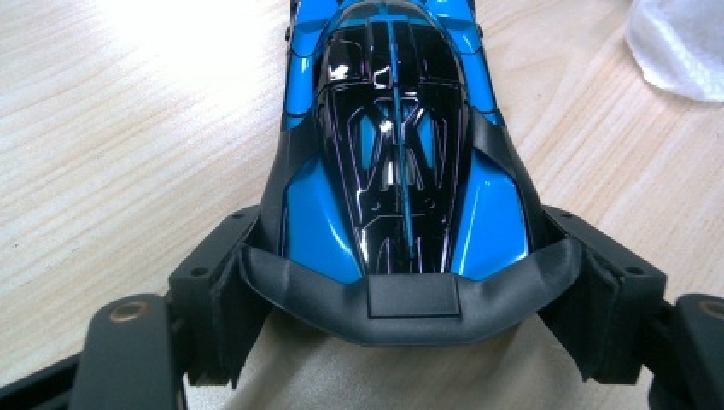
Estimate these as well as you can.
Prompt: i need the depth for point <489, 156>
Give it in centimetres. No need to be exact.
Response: 8 cm.

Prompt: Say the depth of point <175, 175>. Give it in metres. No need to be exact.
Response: 0.12 m.

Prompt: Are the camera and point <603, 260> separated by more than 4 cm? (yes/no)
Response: Yes.

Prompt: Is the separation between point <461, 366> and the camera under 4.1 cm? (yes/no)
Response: No.

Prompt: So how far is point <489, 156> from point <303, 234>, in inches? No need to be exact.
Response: 2 in.

